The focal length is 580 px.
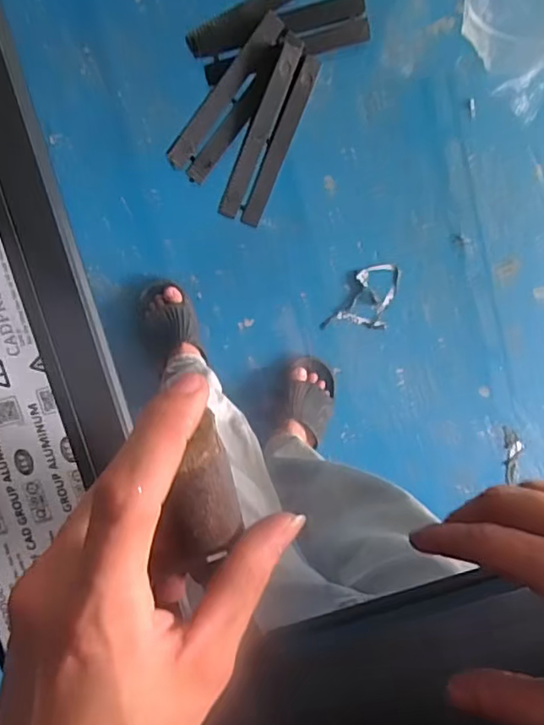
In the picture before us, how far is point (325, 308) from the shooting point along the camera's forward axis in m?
1.175

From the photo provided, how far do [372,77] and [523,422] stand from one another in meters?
0.764

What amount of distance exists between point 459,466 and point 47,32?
117.4cm

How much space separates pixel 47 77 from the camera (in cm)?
108.9

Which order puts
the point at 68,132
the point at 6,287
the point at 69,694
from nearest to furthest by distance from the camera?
the point at 69,694, the point at 6,287, the point at 68,132

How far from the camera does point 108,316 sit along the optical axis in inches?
43.85

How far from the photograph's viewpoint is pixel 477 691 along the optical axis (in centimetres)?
24.4

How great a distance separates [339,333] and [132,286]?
42.2 centimetres

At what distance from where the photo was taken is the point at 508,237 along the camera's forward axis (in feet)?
3.855

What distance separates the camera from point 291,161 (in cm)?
111.6

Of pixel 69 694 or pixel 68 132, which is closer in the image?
pixel 69 694

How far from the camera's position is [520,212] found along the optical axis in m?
1.164

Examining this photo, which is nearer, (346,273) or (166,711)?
(166,711)

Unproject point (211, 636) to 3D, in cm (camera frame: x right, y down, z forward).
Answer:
(-2.2, 9.8, 20.7)

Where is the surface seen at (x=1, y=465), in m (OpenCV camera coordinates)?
(-0.125, 0.047, 0.268)

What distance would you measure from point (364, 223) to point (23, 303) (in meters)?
0.975

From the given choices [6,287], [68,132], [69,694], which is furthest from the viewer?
[68,132]

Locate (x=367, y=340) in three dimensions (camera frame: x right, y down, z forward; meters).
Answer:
(0.196, -0.044, 1.194)

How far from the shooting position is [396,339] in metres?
1.197

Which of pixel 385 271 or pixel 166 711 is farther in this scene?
pixel 385 271

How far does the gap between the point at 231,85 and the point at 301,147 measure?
0.902 m

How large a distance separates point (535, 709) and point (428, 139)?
1.097 m

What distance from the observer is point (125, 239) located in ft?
3.663
